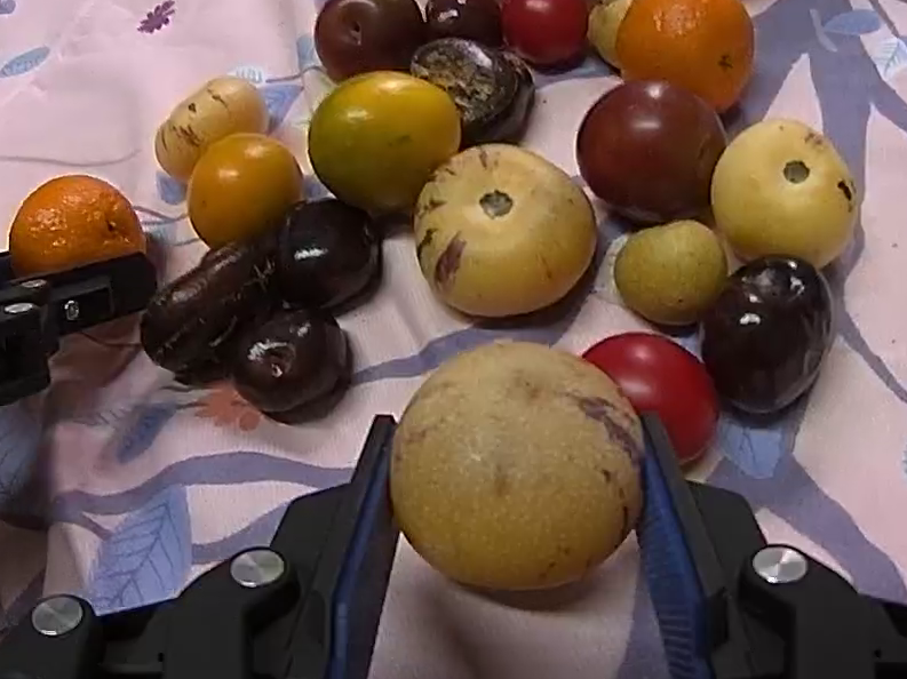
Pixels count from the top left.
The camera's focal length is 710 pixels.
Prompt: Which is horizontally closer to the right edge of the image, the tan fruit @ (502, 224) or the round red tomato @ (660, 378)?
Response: The round red tomato.

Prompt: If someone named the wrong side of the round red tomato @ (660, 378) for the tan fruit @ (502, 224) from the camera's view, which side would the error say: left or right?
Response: Right.

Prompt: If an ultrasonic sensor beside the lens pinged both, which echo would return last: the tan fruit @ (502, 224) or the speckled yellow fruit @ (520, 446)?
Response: The tan fruit.

